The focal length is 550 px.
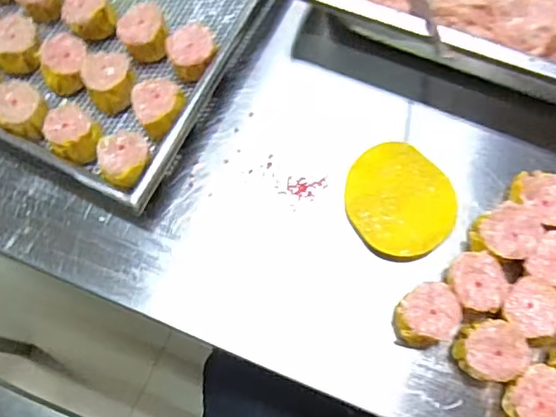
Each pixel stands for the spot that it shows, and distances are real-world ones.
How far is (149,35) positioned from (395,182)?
212 millimetres

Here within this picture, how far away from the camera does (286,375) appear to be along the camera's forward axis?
1.222 ft

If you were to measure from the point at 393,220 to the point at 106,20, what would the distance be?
0.268 metres

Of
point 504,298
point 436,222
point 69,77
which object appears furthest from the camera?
point 69,77

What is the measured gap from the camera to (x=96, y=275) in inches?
15.46

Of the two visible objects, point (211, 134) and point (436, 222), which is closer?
point (436, 222)

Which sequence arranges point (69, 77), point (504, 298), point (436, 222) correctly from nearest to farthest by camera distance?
point (504, 298) < point (436, 222) < point (69, 77)

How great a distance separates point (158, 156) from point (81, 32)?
0.133 m

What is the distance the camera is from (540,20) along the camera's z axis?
15.12 inches

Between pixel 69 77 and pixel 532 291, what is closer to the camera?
pixel 532 291

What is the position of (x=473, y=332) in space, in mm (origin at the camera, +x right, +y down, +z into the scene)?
(121, 76, 342)

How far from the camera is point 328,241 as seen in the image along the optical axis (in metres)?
0.397

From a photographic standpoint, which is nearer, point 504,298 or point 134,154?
point 504,298

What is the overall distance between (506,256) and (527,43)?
0.481 ft

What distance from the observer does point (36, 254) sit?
1.318 feet

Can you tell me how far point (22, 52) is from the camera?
1.386 ft

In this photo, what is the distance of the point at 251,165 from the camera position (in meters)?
0.415

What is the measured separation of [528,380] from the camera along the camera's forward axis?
0.329 meters

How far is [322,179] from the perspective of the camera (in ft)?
1.345

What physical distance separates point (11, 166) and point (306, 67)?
0.793 feet

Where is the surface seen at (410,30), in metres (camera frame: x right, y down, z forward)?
(0.088, -0.118, 0.368)

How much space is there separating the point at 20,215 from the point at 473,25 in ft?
1.162

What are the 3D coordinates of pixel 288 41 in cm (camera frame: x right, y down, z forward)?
(0.9, -13.5, 44.8)
